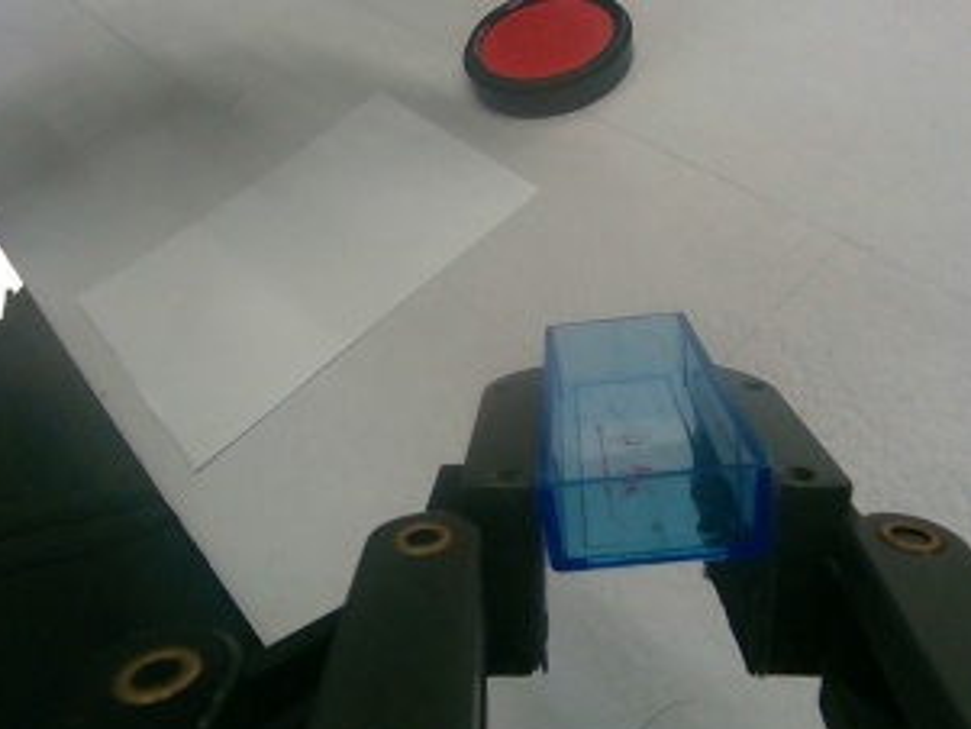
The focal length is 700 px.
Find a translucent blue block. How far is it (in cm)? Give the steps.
Pixel: (653, 475)
Endpoints: (543, 447), (752, 433)
Size in the image = √((752 − 543)² + (447 − 433)²) = 209 px
Real size ≈ 2.4 cm
Depth = focal length × real size / size in the image = 700 × 2.4 / 209 = 8.0 cm
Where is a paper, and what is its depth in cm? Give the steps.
Pixel: (259, 291)
Endpoints: (140, 382), (447, 137)
Size in the image = √((447 − 140)² + (382 − 137)²) = 393 px
Real size ≈ 14.4 cm
Depth = focal length × real size / size in the image = 700 × 14.4 / 393 = 25.6 cm
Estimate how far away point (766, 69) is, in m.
0.264
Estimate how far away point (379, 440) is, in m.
0.209
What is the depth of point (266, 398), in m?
0.225
